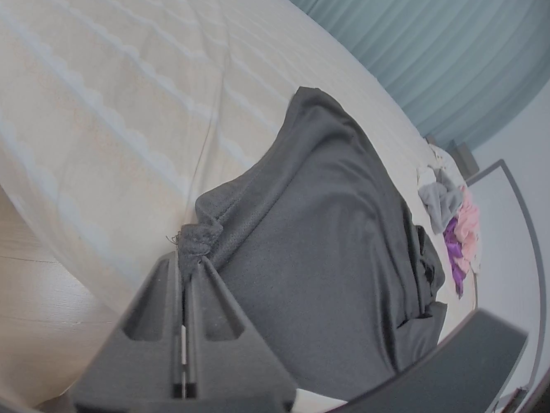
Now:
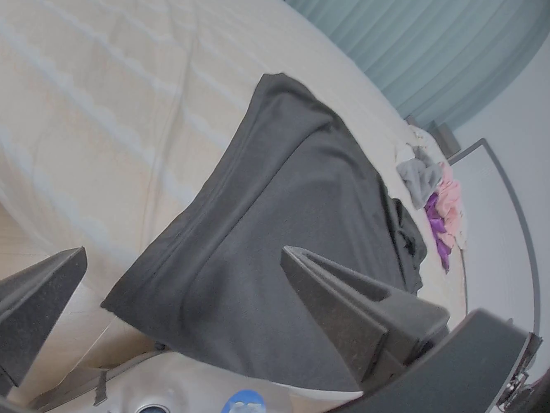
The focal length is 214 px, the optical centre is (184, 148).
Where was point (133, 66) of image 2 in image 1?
[166, 85]
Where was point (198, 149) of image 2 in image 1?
[233, 178]
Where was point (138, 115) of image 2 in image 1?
[171, 139]
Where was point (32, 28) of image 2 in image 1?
[59, 38]
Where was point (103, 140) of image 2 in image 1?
[135, 167]
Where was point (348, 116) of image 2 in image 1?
[374, 138]
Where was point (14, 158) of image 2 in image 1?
[38, 181]
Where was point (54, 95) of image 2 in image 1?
[83, 114]
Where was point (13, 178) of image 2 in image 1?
[36, 201]
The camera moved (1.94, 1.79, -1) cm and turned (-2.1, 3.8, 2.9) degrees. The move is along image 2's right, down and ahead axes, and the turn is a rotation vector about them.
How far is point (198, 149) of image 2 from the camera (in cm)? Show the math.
In image 1: (233, 178)
Lens distortion: small
Corrected for the turn = (233, 178) rotated by (2.1, -3.8, -2.9) degrees = (219, 168)
Parallax in x = 219 − 198 = 21 px
Pixels from centre = 219 − 184 = 35 px
Depth = (focal length × move right − pixels from centre × move ahead) / parallax = (214 × 1.94 − 35 × (-1)) / 21 = (415.16 − (-35)) / 21 = 450.16 / 21 = 21.4 cm
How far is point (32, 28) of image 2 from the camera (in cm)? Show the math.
In image 1: (59, 38)
Lens distortion: too large to triangulate
Depth by eye ≈ 20.1 cm
